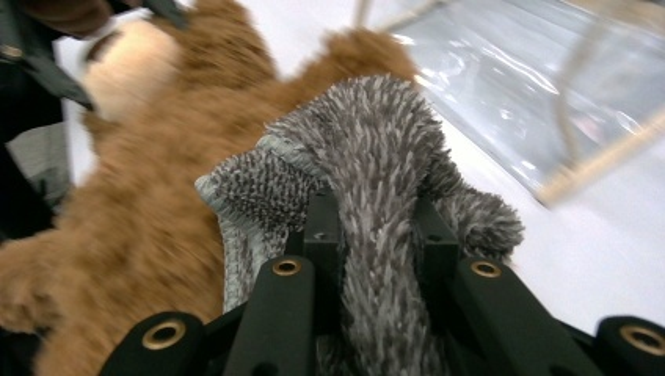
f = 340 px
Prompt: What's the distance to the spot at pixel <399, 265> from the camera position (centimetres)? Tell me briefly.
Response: About 7.6 centimeters from the camera.

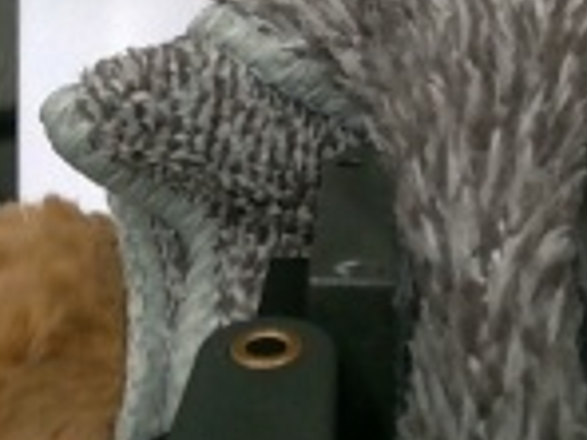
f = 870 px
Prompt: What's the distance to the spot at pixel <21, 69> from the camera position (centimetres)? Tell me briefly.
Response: About 23.9 centimeters from the camera.

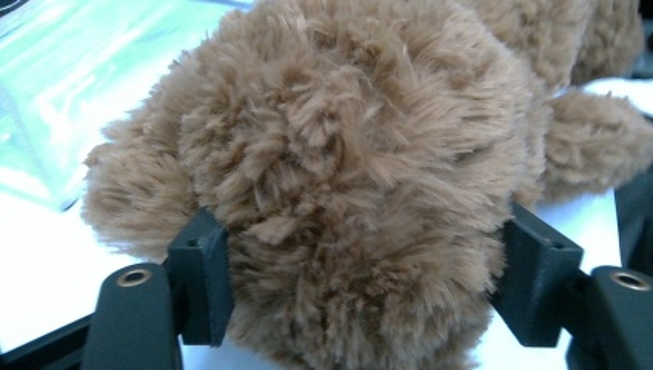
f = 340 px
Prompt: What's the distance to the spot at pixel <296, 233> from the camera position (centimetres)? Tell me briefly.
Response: About 7.4 centimeters from the camera.

